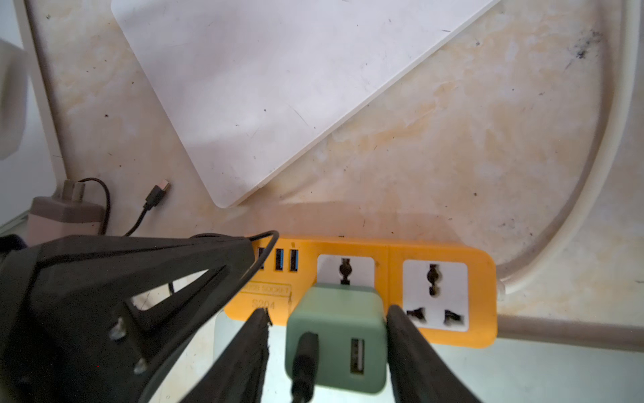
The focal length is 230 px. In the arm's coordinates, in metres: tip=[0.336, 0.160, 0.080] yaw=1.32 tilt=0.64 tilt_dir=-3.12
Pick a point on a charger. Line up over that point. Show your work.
Charger: pixel (338, 312)
Spot straight below the gripper: (325, 327)
Offset right in the image: about 0.006 m
Offset up in the image: about 0.007 m
Image right, in the arm's axes = (cos(yaw), sin(yaw)) = (cos(1.32), sin(1.32)) = (0.248, 0.969)
Image up, in the arm's axes = (-sin(yaw), cos(yaw)) = (-0.969, 0.248)
Move = offset right * image right + offset up * image up = 0.006 * (0.248, 0.969) + 0.007 * (-0.969, 0.248) = (-0.005, 0.008) m
New position = tip + move = (0.336, 0.160) + (-0.005, 0.008) = (0.331, 0.168) m
Distance to move = sqrt((-0.005)^2 + 0.008^2) = 0.009 m
Already lined up (within 0.02 m)? 0.009 < 0.02, so yes
